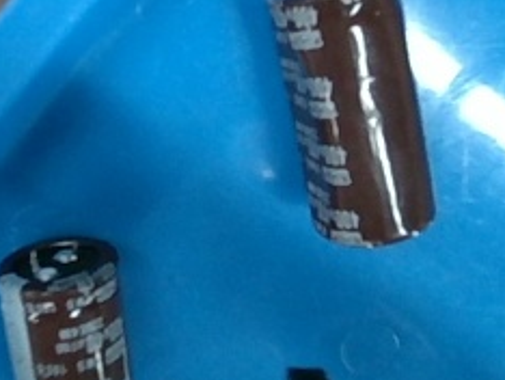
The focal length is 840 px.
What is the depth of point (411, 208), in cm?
19.0
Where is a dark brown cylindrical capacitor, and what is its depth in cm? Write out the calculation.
Position in the image: (342, 46)
Edges: (294, 118), (416, 98)
Size in the image = sqrt((416 - 294)^2 + (118 - 98)^2) = 124 px
Physical size: about 2.7 cm
Distance from the camera = focal length * physical size / size in the image = 840 * 2.7 / 124 = 18.3 cm
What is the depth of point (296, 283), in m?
0.23
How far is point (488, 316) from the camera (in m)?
0.23
